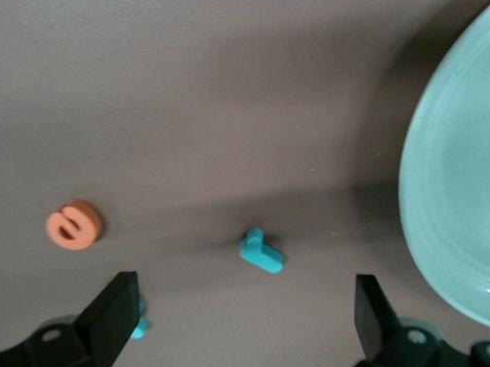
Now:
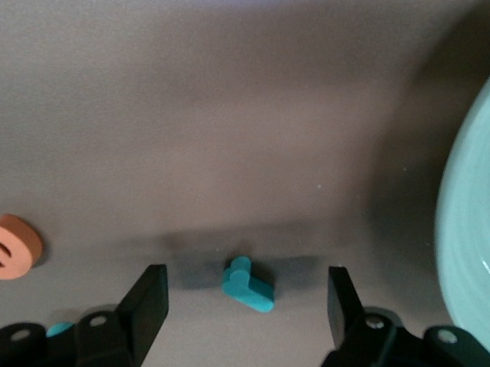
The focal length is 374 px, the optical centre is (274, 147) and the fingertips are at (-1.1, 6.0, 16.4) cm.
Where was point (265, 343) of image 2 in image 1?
[276, 301]
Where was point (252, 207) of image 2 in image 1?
[262, 187]
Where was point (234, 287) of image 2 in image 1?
[250, 253]
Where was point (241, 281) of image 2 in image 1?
[255, 248]
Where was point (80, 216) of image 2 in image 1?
[131, 199]
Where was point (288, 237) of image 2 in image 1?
[291, 211]
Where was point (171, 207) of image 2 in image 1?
[201, 188]
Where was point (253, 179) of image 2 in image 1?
[263, 165]
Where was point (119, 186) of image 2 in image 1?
[161, 174]
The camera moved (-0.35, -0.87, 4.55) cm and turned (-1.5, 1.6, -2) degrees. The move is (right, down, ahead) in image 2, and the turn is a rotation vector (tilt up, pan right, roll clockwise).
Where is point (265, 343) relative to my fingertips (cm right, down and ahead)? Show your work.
Same point in image 1: (276, 301)
Lens distortion: small
Corrected for the turn = (276, 301) rotated by (1.5, -1.6, 2) degrees = (260, 290)
Parallax in y = 290 - 343 = -53 px
Pixels from centre = 290 - 147 = 143 px
Depth = (focal length * move down - pixels from centre * move ahead) / parallax = (374 * (-0.87) - 143 * 4.55) / (-53) = (-325.38 - 650.65) / (-53) = -976.03 / (-53) = 18.4 cm
Right of the camera: about -0.5 cm
Down from the camera: about 9.8 cm
From the fingertips = (right, down, depth) - fingertips = (-0.5, 9.8, 18.4) - (-1.1, 6.0, 16.4) = (0.6, 3.8, 2.0) cm
Between the fingers? no
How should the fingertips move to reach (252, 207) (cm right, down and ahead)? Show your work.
Same point in image 1: (262, 187)
Lens distortion: small
Corrected for the turn = (262, 187) rotated by (1.5, -1.6, 2) degrees = (250, 177)
Parallax in y = 177 - 207 = -30 px
Pixels from centre = 177 - 147 = 30 px
Depth = (focal length * move down - pixels from centre * move ahead) / parallax = (374 * (-0.87) - 30 * 4.55) / (-30) = (-325.38 - 136.5) / (-30) = -461.88 / (-30) = 15.4 cm
Right of the camera = (x - centre x) * depth / focal length = (252 - 274) * 15.4 / 374 = -0.9 cm
Down from the camera = (y - centre y) * depth / focal length = (207 - 147) * 15.4 / 374 = 2.5 cm
From the fingertips = (right, down, depth) - fingertips = (-0.9, 2.5, 15.4) - (-1.1, 6.0, 16.4) = (0.2, -3.5, -1.0) cm
Between the fingers? no
